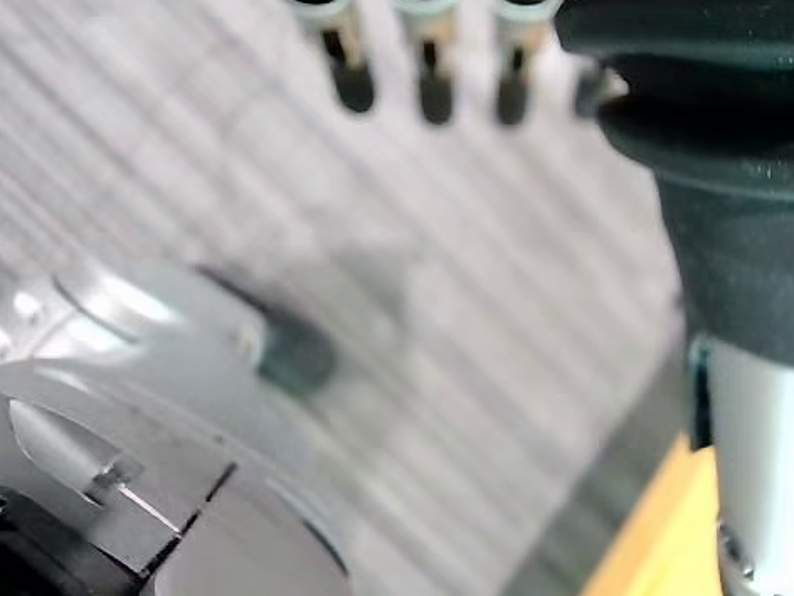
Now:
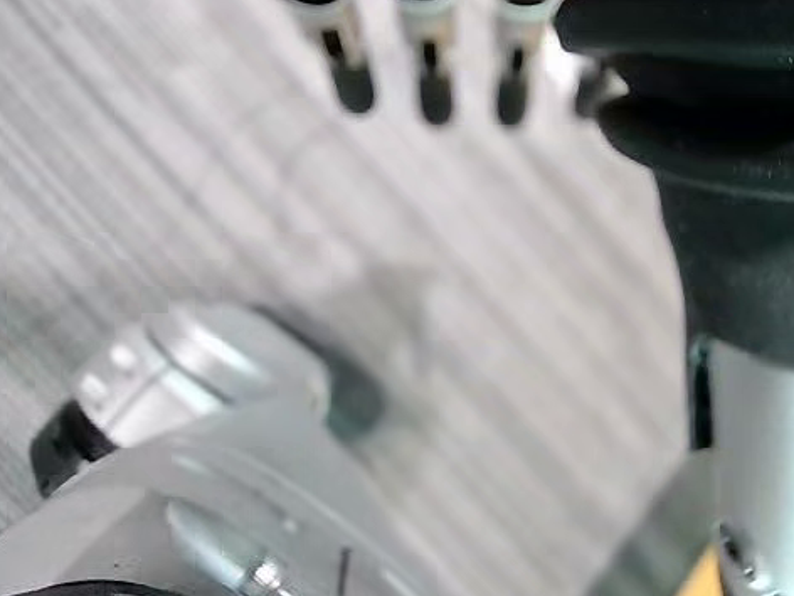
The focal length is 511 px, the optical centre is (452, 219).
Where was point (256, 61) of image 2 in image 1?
[181, 10]
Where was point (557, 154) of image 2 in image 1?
hidden
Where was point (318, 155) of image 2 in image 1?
[255, 110]
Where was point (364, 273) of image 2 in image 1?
[309, 230]
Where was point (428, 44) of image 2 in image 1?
on the gripper
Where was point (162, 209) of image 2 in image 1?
[87, 170]
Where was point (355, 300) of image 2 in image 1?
[302, 258]
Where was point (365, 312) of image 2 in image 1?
[313, 269]
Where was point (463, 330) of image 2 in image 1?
[415, 283]
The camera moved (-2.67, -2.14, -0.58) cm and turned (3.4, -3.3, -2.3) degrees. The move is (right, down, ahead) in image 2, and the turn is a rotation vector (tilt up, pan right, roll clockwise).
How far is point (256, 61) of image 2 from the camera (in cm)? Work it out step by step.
Same point in image 1: (181, 10)
Lens distortion: small
Without the rotation = (181, 10) rotated by (-3.4, 3.3, 2.3) degrees = (231, 40)
Parallax in x = 231 − 256 = -25 px
Pixels from centre = 231 − 452 = -221 px
Depth = (focal length × move right − pixels from centre × move ahead) ÷ parallax = (511 × (-2.67) − (-221) × (-0.58)) ÷ (-25) = (-1364.37 − 128.18) ÷ (-25) = -1492.55 ÷ (-25) = 59.7 cm
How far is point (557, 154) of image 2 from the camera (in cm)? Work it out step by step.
Same point in image 1: hidden, so can't triangulate
Depth by eye ≈ 70.3 cm
